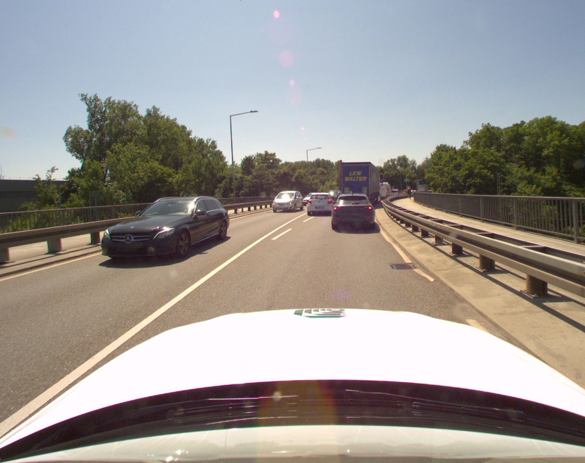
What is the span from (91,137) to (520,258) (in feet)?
278

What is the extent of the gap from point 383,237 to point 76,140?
261ft

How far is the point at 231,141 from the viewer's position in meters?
28.2

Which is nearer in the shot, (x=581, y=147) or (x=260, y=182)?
(x=260, y=182)

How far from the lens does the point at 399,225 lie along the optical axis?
40.7 ft

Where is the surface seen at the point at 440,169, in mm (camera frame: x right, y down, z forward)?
(30219, -12425, 60552)

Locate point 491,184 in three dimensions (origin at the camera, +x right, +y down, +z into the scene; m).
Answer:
(37.05, -8.43, 54.92)

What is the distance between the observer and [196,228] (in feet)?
28.1

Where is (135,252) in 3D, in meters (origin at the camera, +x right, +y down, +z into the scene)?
(-3.61, 0.44, 7.67)

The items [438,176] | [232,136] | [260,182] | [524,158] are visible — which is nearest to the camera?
[232,136]

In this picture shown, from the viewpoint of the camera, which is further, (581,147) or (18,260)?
(581,147)

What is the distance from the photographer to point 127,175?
50176mm

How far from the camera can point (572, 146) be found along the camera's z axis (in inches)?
2399

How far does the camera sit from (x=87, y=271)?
271 inches

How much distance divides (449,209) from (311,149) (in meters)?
38.5

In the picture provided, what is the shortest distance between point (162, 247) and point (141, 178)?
172 feet

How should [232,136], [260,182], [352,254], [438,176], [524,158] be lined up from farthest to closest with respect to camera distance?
[524,158] > [438,176] > [260,182] > [232,136] > [352,254]

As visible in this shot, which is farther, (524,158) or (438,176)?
(524,158)

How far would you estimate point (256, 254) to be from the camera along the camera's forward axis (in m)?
7.99

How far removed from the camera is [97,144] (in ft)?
240

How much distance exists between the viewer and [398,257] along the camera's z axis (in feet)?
23.3

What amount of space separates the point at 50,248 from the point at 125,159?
2244 inches

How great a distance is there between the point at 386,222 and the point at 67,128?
269 ft
